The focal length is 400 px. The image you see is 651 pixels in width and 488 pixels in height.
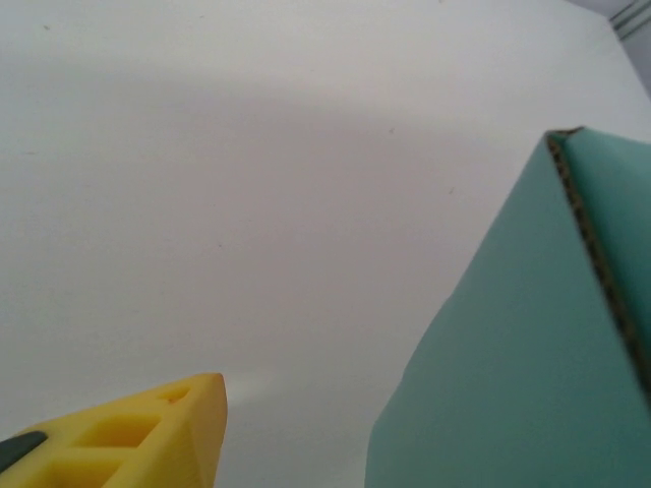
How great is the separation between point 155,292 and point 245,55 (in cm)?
14.8

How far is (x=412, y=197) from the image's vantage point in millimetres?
256

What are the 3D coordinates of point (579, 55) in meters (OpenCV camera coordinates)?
(0.317, -0.232, 0.487)

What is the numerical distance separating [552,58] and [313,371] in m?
0.457

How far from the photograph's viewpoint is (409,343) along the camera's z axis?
0.707 ft

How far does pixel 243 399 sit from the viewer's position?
0.543ft

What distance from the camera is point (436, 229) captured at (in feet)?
0.843

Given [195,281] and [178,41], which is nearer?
[195,281]

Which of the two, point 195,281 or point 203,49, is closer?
point 195,281

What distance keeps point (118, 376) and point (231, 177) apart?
102 mm

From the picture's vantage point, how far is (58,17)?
184 mm

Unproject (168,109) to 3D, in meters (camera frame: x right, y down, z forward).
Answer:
(-0.075, -0.066, 0.195)

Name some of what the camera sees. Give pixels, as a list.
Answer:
- teal panel [529, 346]

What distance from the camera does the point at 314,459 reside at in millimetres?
171

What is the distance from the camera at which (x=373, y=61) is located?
28.7cm

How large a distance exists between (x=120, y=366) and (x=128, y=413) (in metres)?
0.089

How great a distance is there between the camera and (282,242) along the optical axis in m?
0.200

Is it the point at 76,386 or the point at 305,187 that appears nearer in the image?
the point at 76,386
